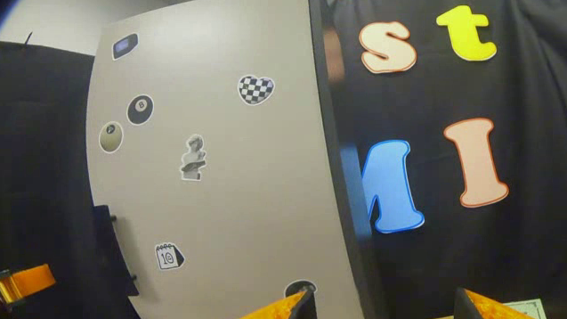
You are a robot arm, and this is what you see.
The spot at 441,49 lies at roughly 0.799m from the camera.
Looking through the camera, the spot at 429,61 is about 0.806m away.
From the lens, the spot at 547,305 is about 0.509m away.
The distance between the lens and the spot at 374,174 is 0.790m.
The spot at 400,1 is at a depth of 0.877m.
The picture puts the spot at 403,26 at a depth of 0.854m.
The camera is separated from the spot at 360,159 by 0.815m.
